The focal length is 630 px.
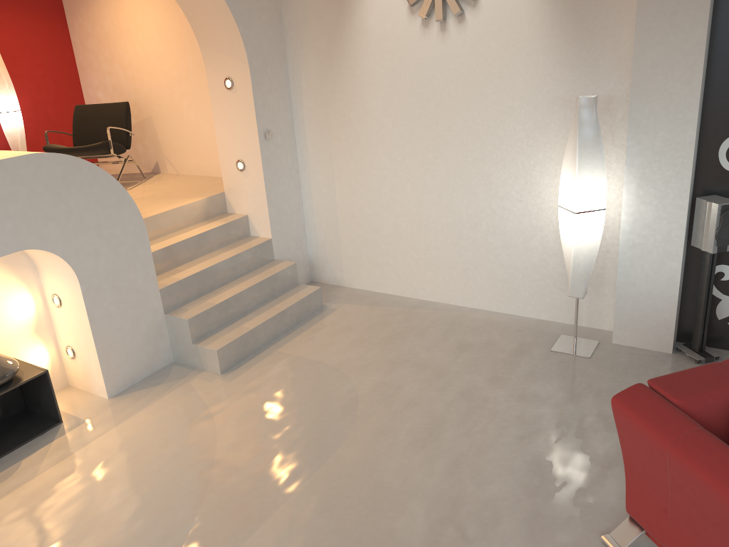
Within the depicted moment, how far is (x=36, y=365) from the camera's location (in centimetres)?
411

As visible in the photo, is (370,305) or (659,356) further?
(370,305)

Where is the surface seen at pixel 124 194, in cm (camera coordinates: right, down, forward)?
(-164, -54, 432)

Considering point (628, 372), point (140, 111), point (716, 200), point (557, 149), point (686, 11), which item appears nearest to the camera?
point (686, 11)

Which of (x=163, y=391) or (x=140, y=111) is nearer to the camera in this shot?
(x=163, y=391)

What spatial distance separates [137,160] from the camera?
7080 millimetres

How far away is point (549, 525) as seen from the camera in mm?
3006

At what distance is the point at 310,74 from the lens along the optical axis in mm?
5485

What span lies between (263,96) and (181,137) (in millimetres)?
1619

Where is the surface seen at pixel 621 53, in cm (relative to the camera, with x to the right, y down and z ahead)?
(169, -144, 415)

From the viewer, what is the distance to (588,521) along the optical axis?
3.02 meters

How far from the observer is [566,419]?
3801 mm

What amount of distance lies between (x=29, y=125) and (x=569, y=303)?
5.76 metres

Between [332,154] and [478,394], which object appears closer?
[478,394]

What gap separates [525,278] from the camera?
16.6 feet

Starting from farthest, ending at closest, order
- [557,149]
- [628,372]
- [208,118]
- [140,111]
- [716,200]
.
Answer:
[140,111]
[208,118]
[557,149]
[628,372]
[716,200]

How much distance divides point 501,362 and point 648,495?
6.05 ft

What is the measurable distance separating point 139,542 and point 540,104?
3752 mm

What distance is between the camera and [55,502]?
3.43 m

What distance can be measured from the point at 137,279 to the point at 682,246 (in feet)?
12.2

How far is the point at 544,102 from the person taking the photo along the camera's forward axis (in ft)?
14.8

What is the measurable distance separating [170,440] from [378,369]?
4.88ft

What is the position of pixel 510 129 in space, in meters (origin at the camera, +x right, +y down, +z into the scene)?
(1.09, -1.07, 4.71)
